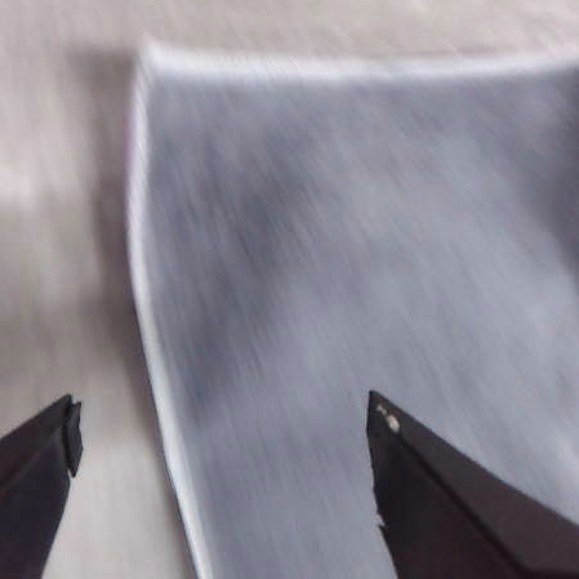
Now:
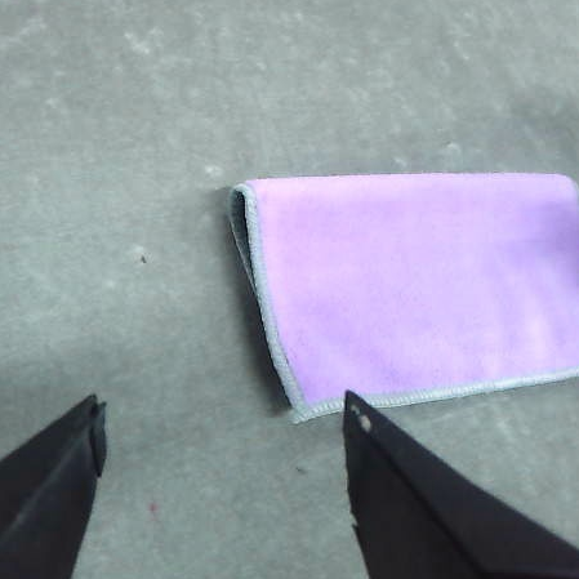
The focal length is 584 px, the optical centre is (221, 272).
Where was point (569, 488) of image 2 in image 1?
out of view
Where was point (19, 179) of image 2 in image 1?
out of view
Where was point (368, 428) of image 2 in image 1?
on the gripper
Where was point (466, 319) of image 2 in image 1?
out of view
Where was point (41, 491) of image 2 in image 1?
on the gripper
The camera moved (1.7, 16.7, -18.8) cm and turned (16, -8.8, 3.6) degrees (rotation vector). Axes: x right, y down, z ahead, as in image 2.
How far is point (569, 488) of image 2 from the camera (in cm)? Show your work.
Match in image 1: out of view, so can't triangulate
Depth ≈ 30.8 cm
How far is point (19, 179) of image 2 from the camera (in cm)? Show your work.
Match in image 1: out of view, so can't triangulate
Depth ≈ 28.9 cm
